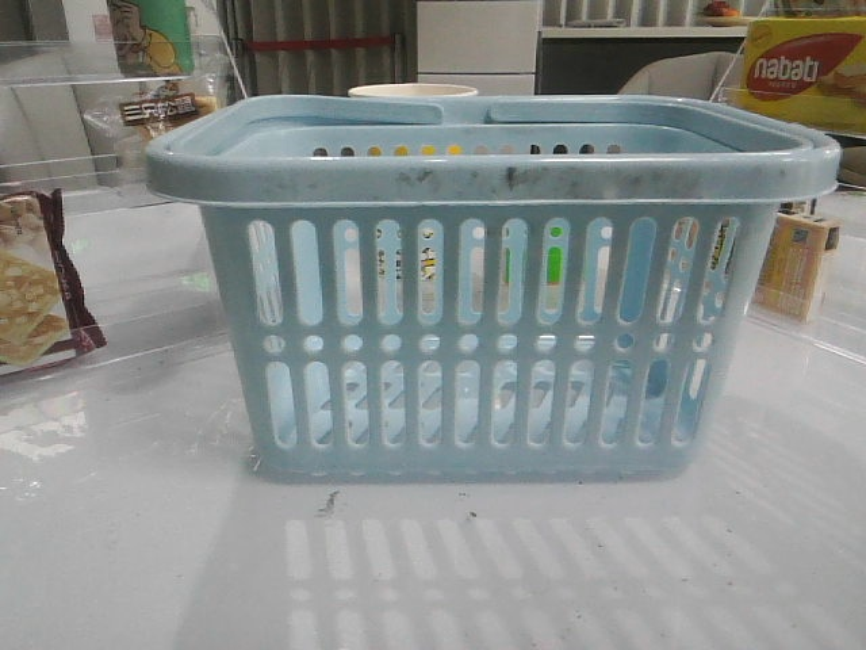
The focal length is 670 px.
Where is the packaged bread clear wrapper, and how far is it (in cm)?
(122, 117), 54.9 cm
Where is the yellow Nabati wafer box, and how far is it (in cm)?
(812, 69), 58.3 cm
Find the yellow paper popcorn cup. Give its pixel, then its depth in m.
(399, 88), 0.680 m
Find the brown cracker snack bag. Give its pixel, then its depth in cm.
(46, 321), 47.4 cm
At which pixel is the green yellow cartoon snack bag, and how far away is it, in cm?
(152, 38), 58.6 cm
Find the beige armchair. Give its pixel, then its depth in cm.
(709, 75), 162.9 cm
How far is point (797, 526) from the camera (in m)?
0.34
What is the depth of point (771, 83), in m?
0.61
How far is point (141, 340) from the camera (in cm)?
53.3
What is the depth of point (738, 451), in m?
0.39
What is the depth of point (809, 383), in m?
0.47
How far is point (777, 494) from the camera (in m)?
0.36
